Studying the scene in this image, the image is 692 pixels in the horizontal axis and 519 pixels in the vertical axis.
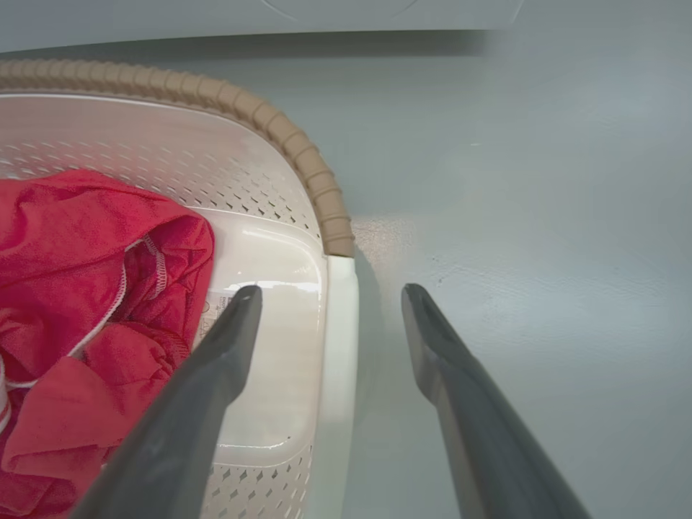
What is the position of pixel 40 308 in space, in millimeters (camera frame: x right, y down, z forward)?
(-160, 25, 182)

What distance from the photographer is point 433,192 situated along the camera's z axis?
0.243 meters

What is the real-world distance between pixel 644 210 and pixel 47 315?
1.146ft

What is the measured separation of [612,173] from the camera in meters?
0.227

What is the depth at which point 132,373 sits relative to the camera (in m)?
0.182

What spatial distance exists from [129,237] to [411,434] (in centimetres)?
20.2

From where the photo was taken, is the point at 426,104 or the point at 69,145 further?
the point at 426,104

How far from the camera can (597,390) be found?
20.9cm

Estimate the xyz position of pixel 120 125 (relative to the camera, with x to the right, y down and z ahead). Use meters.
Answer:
(-0.107, -0.064, 0.172)

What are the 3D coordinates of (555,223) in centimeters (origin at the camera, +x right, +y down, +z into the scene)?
(13.2, -2.2, 22.8)

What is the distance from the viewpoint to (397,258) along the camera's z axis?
0.239 meters

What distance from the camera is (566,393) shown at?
0.693ft

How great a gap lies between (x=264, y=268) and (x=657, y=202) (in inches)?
9.78

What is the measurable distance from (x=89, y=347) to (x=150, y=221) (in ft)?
0.244

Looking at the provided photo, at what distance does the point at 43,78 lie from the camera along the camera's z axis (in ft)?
0.503

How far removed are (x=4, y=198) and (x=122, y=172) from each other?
0.188ft

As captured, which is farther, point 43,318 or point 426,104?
point 426,104

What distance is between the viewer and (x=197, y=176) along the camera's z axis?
0.202 meters

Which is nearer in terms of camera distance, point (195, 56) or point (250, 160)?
point (250, 160)

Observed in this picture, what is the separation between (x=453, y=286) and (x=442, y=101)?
126mm

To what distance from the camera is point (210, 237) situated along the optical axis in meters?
0.220
